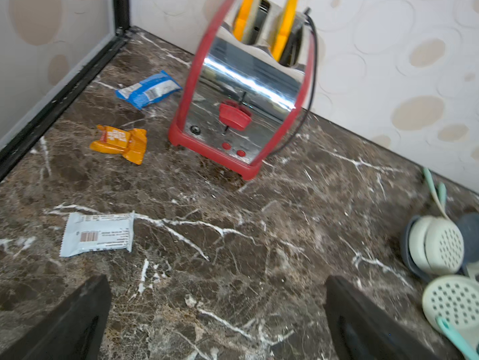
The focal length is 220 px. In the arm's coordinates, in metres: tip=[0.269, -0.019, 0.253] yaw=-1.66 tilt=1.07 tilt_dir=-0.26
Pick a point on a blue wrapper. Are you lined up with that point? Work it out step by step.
Blue wrapper: at (149, 89)
Spot straight below the gripper: (159, 305)
Offset right in the image ~ -0.068 m
Offset up in the image ~ 0.335 m
Image right, in the arm's axes = (cos(yaw), sin(yaw)) = (cos(-1.66), sin(-1.66)) = (-0.089, -0.996)
Image up, in the arm's axes = (-sin(yaw), cos(yaw)) = (0.996, -0.089)
Move = offset right * image right + offset up * image up = -0.068 * (-0.089, -0.996) + 0.335 * (0.996, -0.089) = (0.340, 0.038) m
Target = tip + move = (0.269, -0.019) + (0.340, 0.038) = (0.609, 0.019) m
Length of the move = sqrt(0.340**2 + 0.038**2) = 0.342 m
Lined up (within 0.02 m)? 0.342 >= 0.02, so no
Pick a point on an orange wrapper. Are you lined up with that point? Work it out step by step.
Orange wrapper: at (120, 142)
Spot straight below the gripper: (159, 305)
Offset right in the image ~ -0.094 m
Offset up in the image ~ 0.211 m
Image right, in the arm's axes = (cos(yaw), sin(yaw)) = (cos(-1.66), sin(-1.66)) = (-0.089, -0.996)
Image up, in the arm's axes = (-sin(yaw), cos(yaw)) = (0.996, -0.089)
Move = offset right * image right + offset up * image up = -0.094 * (-0.089, -0.996) + 0.211 * (0.996, -0.089) = (0.219, 0.075) m
Target = tip + move = (0.269, -0.019) + (0.219, 0.075) = (0.488, 0.056) m
Length of the move = sqrt(0.219**2 + 0.075**2) = 0.231 m
Lined up (within 0.02 m)? 0.231 >= 0.02, so no
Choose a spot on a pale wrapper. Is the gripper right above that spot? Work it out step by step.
Pale wrapper: at (97, 234)
Spot straight below the gripper: (159, 305)
Offset right in the image ~ -0.092 m
Offset up in the image ~ 0.074 m
Image right, in the arm's axes = (cos(yaw), sin(yaw)) = (cos(-1.66), sin(-1.66)) = (-0.089, -0.996)
Image up, in the arm's axes = (-sin(yaw), cos(yaw)) = (0.996, -0.089)
Move = offset right * image right + offset up * image up = -0.092 * (-0.089, -0.996) + 0.074 * (0.996, -0.089) = (0.082, 0.085) m
Target = tip + move = (0.269, -0.019) + (0.082, 0.085) = (0.351, 0.066) m
Length of the move = sqrt(0.082**2 + 0.085**2) = 0.118 m
Lined up (within 0.02 m)? 0.118 >= 0.02, so no
